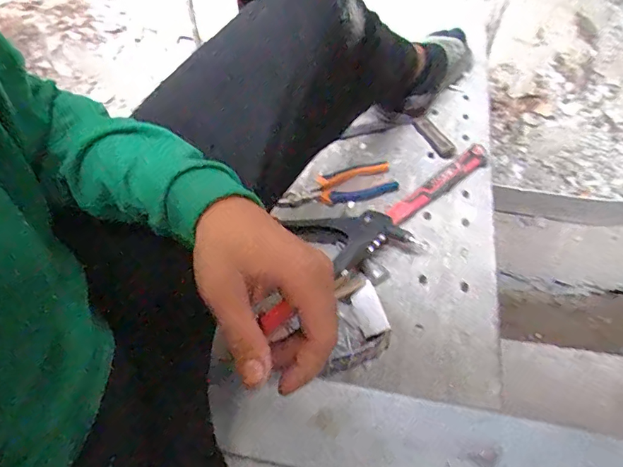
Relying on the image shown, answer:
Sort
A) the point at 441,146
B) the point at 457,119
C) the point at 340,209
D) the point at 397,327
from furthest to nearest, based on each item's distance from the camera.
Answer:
the point at 457,119
the point at 441,146
the point at 340,209
the point at 397,327

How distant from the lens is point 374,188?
29.76 inches

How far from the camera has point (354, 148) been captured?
80.8 cm

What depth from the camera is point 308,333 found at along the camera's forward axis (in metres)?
0.265

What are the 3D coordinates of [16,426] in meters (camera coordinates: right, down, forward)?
(-0.197, 0.129, 0.303)

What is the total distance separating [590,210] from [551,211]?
0.192 m

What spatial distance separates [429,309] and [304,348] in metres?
0.409

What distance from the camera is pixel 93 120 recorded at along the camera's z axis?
1.203 feet

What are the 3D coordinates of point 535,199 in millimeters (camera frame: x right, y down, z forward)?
(1235, -189, 2488)

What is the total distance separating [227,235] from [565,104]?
268.1cm

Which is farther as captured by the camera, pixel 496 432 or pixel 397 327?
pixel 397 327

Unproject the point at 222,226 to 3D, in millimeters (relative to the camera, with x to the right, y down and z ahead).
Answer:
(-55, -5, 281)

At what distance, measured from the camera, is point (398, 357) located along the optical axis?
0.605m

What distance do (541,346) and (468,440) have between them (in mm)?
2273

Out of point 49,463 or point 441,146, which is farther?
point 441,146

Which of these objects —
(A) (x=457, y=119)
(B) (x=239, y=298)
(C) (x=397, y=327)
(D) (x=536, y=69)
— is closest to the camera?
(B) (x=239, y=298)

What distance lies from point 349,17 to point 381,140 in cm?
40.1

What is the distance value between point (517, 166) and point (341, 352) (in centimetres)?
234.1

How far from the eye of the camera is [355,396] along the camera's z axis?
51.0 centimetres

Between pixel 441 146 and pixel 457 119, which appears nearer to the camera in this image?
pixel 441 146

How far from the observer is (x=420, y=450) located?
1.573 feet

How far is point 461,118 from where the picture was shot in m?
0.875

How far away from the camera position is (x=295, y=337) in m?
0.267
